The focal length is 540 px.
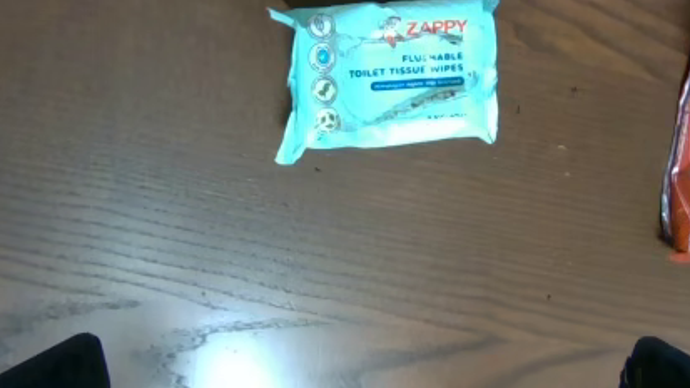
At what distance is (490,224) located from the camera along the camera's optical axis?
0.332 metres

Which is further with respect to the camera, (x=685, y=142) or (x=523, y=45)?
(x=685, y=142)

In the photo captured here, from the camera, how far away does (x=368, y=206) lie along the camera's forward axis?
0.316 metres

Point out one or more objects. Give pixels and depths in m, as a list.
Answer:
- teal wipes pack (388, 71): 0.272 m

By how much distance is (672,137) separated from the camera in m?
0.343

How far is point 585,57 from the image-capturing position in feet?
1.052

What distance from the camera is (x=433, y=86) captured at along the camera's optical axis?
277 mm

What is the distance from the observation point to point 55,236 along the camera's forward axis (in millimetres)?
289

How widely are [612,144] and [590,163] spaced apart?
18 mm

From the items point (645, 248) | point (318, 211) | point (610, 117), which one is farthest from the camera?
point (645, 248)

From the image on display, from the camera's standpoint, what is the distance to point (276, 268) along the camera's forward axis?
0.314 meters

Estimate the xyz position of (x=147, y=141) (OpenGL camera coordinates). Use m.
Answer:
(-0.103, 0.028, -0.287)

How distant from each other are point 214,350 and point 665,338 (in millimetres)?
305

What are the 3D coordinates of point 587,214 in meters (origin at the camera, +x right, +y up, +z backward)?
(0.155, -0.013, -0.343)

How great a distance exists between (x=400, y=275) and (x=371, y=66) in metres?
0.128

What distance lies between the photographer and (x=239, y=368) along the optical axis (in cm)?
32.2

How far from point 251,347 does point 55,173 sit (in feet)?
0.467

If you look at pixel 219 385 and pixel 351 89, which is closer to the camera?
pixel 351 89
